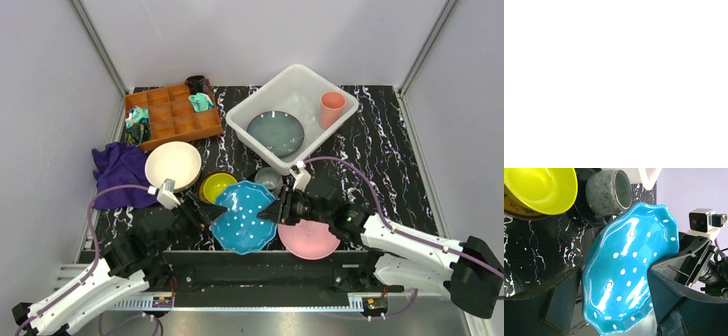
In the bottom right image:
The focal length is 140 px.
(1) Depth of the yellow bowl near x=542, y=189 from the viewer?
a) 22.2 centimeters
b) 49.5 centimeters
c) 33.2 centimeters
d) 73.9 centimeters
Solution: a
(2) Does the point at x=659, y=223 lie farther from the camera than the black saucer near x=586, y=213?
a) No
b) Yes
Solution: a
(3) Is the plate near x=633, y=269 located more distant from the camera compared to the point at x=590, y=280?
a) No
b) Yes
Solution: b
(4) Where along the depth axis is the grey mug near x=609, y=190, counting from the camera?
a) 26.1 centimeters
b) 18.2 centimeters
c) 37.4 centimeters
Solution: a
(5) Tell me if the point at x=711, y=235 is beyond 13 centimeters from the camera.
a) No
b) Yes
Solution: b
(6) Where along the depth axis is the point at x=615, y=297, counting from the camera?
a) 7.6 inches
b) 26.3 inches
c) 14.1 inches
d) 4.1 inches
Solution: a
